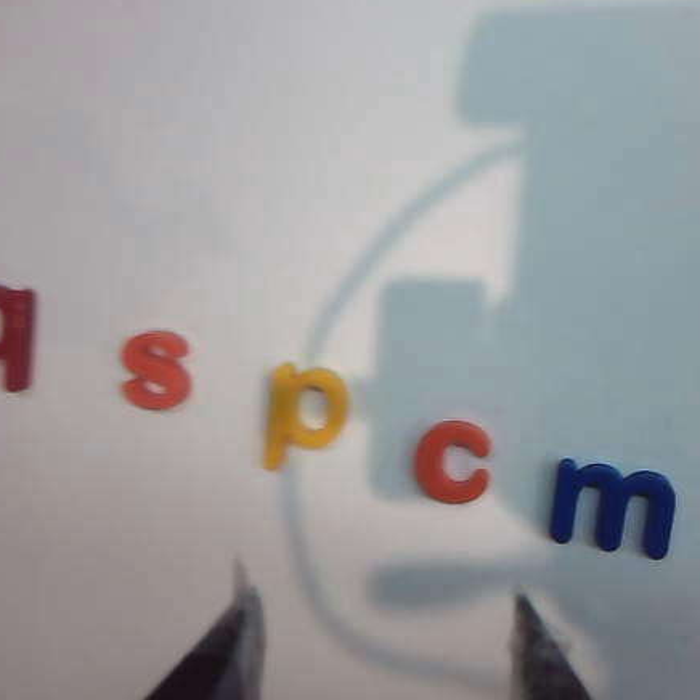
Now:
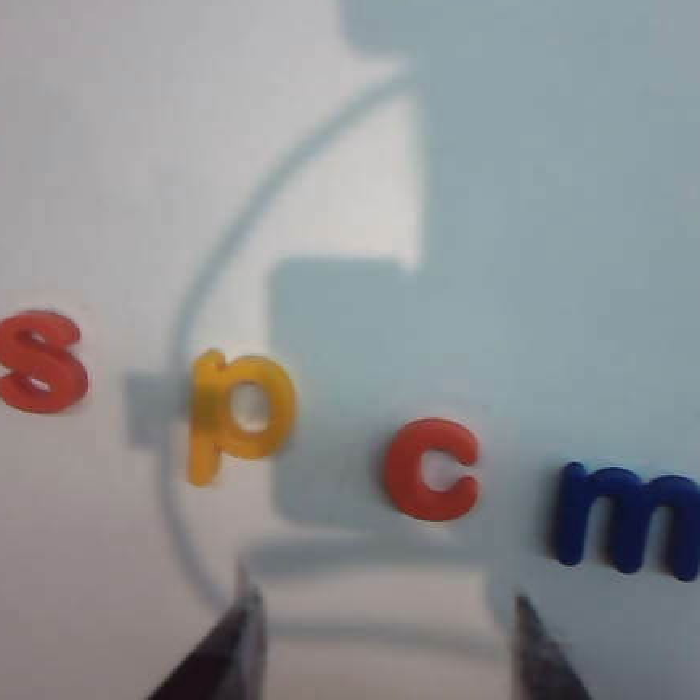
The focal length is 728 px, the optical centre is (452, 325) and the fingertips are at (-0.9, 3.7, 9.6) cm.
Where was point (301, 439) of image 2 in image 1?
[350, 435]
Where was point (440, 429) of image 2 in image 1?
[461, 429]
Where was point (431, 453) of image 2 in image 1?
[453, 448]
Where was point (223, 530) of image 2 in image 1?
[285, 510]
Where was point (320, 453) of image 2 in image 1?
[365, 447]
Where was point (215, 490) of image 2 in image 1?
[281, 475]
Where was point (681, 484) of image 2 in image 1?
[653, 478]
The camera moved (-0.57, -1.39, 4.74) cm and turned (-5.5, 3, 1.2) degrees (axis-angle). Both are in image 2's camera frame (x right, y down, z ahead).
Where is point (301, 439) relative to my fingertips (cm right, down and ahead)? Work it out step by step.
Match in image 1: (350, 435)
Lens distortion: small
With the camera's turn undone = (350, 435) rotated by (5.5, -3, -1.2) degrees = (314, 367)
Parallax in y = 367 - 439 = -72 px
Pixels from centre = 367 - 325 = 42 px
Depth = (focal length × move down - pixels from centre × move ahead) / parallax = (728 × (-1.39) - 42 × 4.74) / (-72) = (-1011.92 - 199.08) / (-72) = -1211 / (-72) = 16.8 cm
Right of the camera = (x - centre x) × depth / focal length = (301 - 452) × 16.8 / 728 = -3.5 cm
Down from the camera = (y - centre y) × depth / focal length = (439 - 325) × 16.8 / 728 = 2.6 cm
From the fingertips = (right, down, depth) - fingertips = (-3.5, 2.6, 16.8) - (-0.9, 3.7, 9.6) = (-2.6, -1.1, 7.2) cm
Between the fingers? no
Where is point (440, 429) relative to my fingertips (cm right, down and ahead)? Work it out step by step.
Match in image 1: (461, 429)
Lens distortion: small
With the camera's turn undone = (461, 429) rotated by (5.5, -3, -1.2) degrees = (424, 359)
Parallax in y = 359 - 429 = -70 px
Pixels from centre = 359 - 325 = 34 px
Depth = (focal length × move down - pixels from centre × move ahead) / parallax = (728 × (-1.39) - 34 × 4.74) / (-70) = (-1011.92 - 161.16) / (-70) = -1173.08 / (-70) = 16.8 cm
Right of the camera = (x - centre x) × depth / focal length = (440 - 452) × 16.8 / 728 = -0.3 cm
Down from the camera = (y - centre y) × depth / focal length = (429 - 325) × 16.8 / 728 = 2.4 cm
From the fingertips = (right, down, depth) - fingertips = (-0.3, 2.4, 16.8) - (-0.9, 3.7, 9.6) = (0.6, -1.3, 7.2) cm
Between the fingers? no
